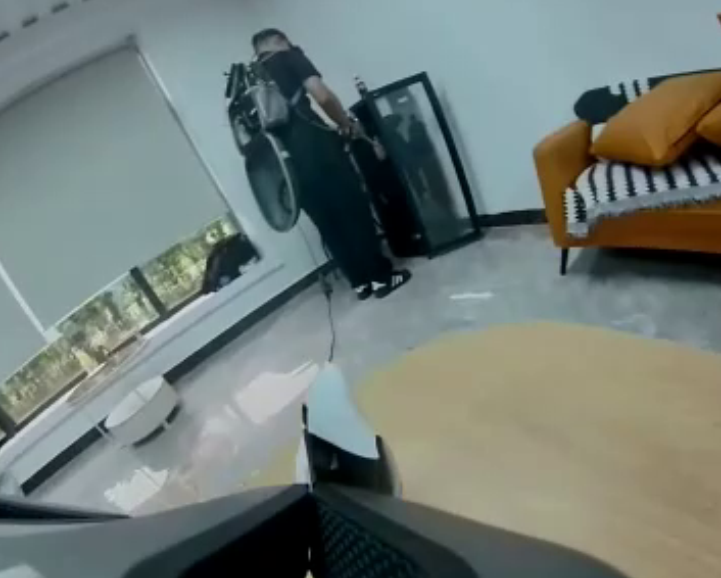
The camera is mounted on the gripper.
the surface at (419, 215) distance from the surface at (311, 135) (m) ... 0.80
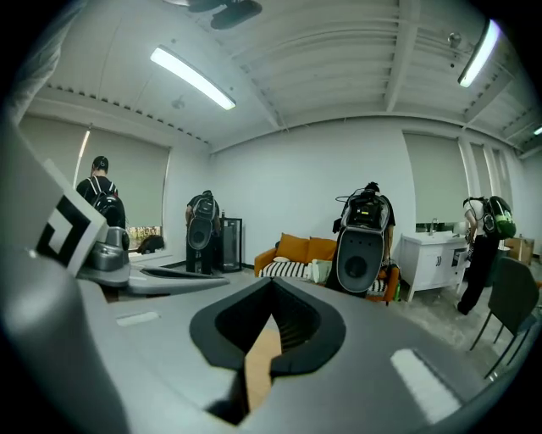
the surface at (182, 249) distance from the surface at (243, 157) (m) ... 2.35
